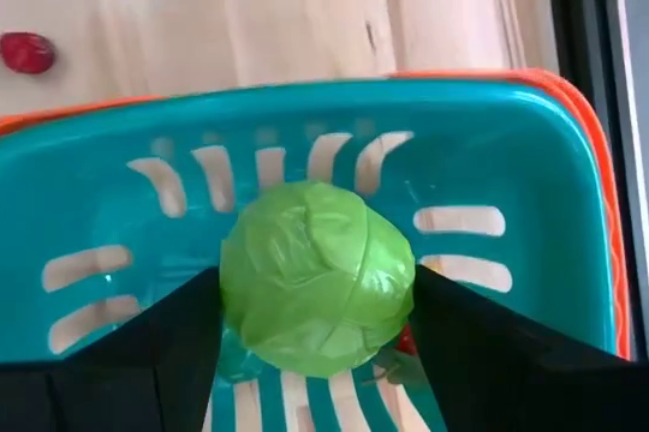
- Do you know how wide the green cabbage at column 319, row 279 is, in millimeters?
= 48
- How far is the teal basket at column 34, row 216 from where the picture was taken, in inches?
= 5.3
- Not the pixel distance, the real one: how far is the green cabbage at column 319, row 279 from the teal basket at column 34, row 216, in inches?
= 4.2
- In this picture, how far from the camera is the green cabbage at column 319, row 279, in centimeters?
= 8.6
